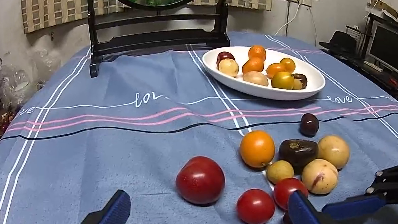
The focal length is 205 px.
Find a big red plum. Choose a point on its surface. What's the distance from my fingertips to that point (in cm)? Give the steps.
Where the fingertips would meet: at (208, 187), depth ~ 13.1 cm
Big red plum: at (201, 180), depth ~ 15.9 cm
Forward = object depth - fingertip depth = 15.9 - 13.1 = 2.8 cm
Right of the fingertips ~ -0.5 cm
Down from the fingertips ~ 0.2 cm
Total distance = sqrt(forward**2 + right**2 + down**2) = sqrt(2.8**2 + (-0.5)**2 + 0.2**2) = 2.9 cm
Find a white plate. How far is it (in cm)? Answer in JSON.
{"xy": [311, 91], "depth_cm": 29.8}
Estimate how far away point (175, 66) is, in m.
0.400
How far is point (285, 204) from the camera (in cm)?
16.0
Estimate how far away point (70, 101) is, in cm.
28.8
